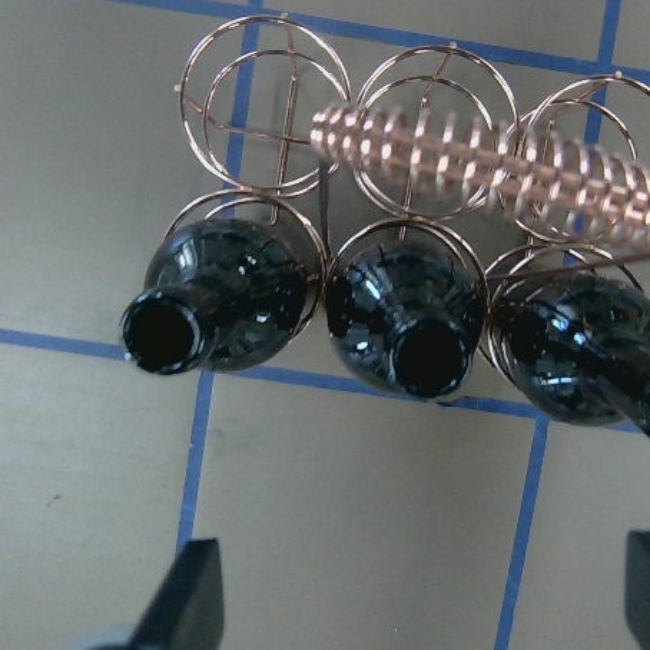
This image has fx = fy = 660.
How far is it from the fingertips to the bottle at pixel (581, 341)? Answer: Estimated at 15.2 cm.
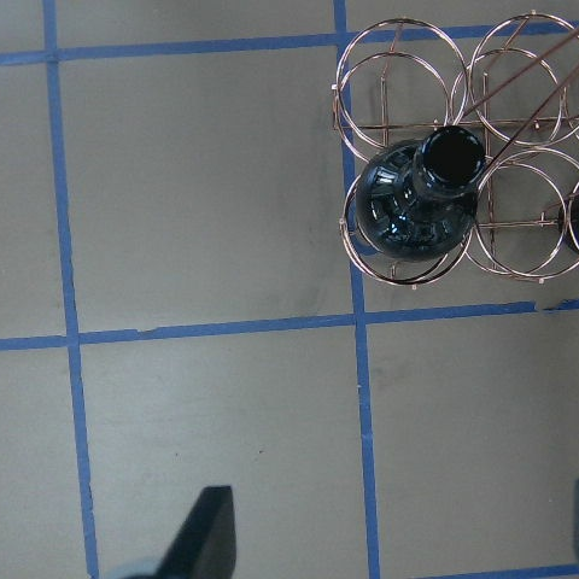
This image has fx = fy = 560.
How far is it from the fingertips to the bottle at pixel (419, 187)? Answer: Estimated at 14.0 cm.
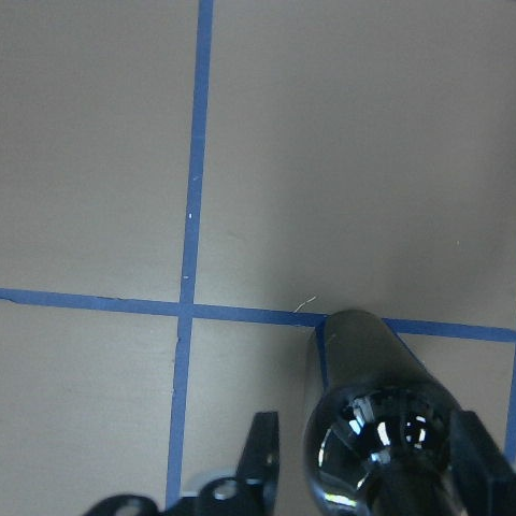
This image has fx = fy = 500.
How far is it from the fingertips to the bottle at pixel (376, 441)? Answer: Estimated at 1.9 cm.
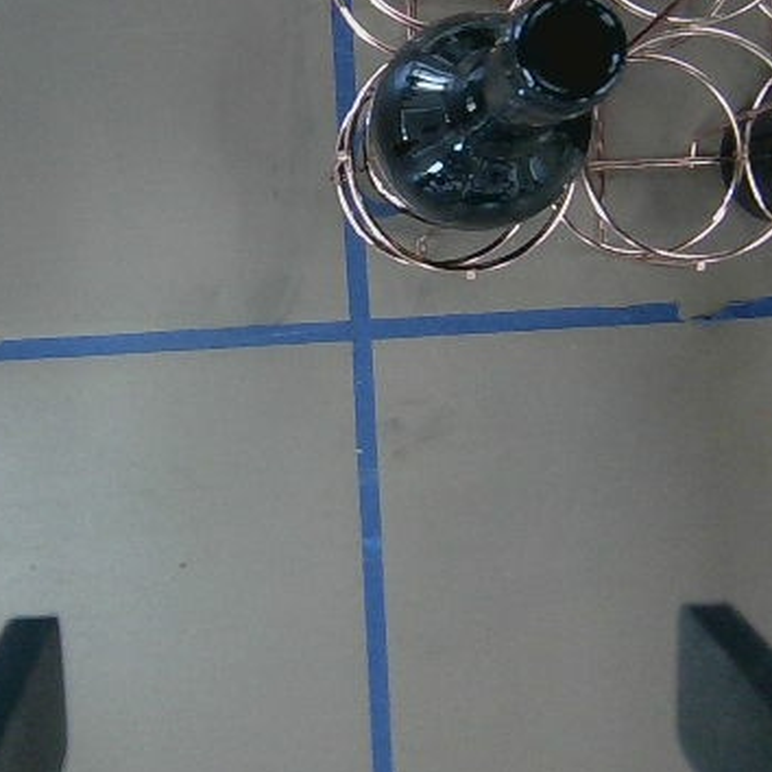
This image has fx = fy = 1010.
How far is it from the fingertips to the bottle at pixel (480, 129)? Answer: Estimated at 17.8 cm.
